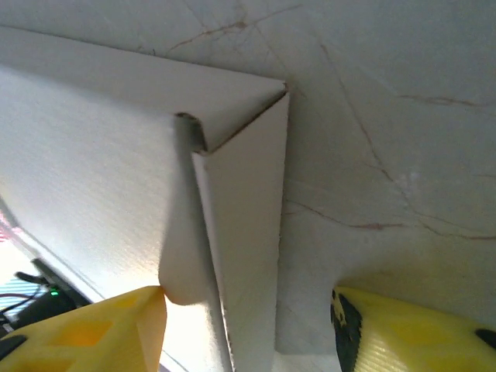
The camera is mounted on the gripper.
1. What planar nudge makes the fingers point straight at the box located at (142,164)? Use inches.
0.8 in to the left, 2.0 in up
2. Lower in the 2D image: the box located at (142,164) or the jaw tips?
the jaw tips
